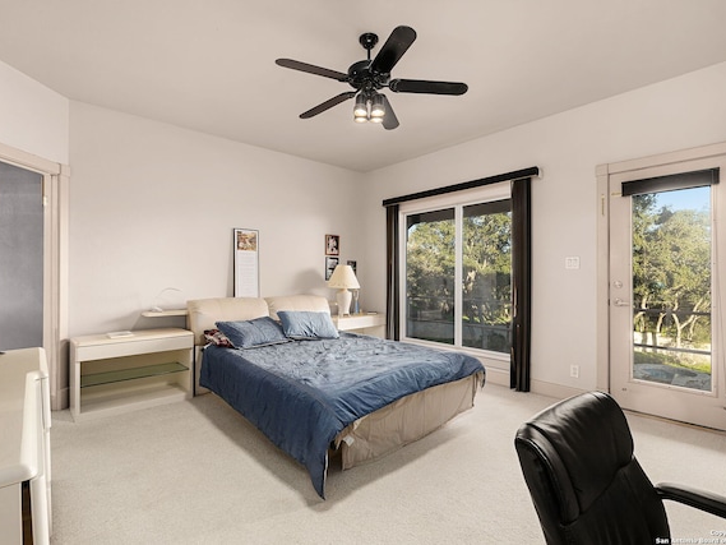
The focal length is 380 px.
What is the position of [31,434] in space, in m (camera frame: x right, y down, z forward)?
(-0.93, 0.45, 1.04)

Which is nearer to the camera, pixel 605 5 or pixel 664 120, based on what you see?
pixel 605 5

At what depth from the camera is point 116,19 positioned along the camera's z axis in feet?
7.64

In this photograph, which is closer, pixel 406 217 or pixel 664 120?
pixel 664 120

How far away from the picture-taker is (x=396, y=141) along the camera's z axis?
4473mm

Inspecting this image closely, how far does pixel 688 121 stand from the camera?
3.05 metres

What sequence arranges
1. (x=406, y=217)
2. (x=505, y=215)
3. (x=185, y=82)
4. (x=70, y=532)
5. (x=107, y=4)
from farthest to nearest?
(x=406, y=217) → (x=505, y=215) → (x=185, y=82) → (x=107, y=4) → (x=70, y=532)

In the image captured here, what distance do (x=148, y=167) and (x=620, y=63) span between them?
4247mm

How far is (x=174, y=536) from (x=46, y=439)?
2.50 ft

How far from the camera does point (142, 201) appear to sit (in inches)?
150

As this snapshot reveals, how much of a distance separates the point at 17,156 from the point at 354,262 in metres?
3.90

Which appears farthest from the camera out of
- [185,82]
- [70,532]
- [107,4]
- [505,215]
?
[505,215]

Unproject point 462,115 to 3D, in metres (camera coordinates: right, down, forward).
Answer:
(0.98, -1.55, 3.77)

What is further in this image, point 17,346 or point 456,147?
point 456,147

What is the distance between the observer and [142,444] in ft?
8.83

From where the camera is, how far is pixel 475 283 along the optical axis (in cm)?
458

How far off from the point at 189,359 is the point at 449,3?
361cm

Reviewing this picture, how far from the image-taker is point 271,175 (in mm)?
4798

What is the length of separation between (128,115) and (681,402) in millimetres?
5552

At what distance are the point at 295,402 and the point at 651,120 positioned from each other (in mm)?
3605

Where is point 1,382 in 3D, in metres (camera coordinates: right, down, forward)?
(-1.48, 0.45, 1.53)

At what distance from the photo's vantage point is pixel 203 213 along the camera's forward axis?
13.8 feet

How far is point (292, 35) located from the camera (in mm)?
2497
